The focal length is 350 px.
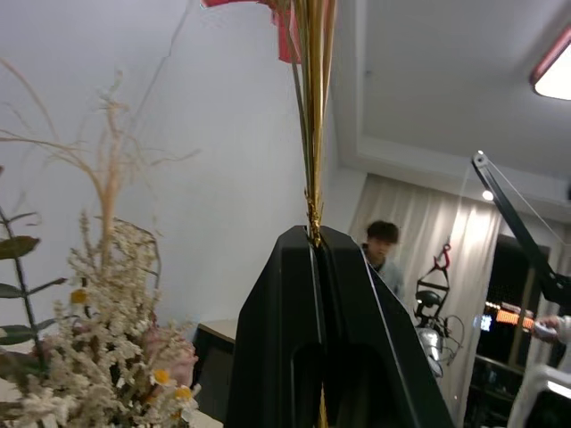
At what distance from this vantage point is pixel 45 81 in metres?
0.585

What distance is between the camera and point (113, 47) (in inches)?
27.57

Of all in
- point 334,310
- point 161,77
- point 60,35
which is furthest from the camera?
point 161,77

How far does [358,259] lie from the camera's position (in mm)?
74

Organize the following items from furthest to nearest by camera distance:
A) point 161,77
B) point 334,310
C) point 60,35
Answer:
point 161,77 > point 60,35 > point 334,310

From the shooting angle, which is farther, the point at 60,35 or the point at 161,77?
the point at 161,77

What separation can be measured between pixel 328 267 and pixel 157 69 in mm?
887

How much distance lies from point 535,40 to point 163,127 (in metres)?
1.509

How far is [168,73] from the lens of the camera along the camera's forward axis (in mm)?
853

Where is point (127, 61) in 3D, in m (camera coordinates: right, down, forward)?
(-0.335, -0.326, 0.739)

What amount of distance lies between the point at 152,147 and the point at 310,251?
34.31 inches

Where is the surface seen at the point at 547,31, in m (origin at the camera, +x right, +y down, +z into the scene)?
(1.026, -0.721, 1.361)

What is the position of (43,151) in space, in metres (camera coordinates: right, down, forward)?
(-0.426, -0.113, 0.613)

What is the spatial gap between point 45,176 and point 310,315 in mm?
721

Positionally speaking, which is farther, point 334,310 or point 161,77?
point 161,77

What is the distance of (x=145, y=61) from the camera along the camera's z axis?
0.784 meters

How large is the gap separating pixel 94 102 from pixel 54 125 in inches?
3.71

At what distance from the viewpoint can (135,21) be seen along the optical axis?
73.1cm

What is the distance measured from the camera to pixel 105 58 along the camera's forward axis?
689 millimetres

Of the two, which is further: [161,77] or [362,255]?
[161,77]

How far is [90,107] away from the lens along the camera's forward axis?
676 millimetres

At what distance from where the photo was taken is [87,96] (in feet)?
2.184

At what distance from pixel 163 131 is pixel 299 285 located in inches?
35.53
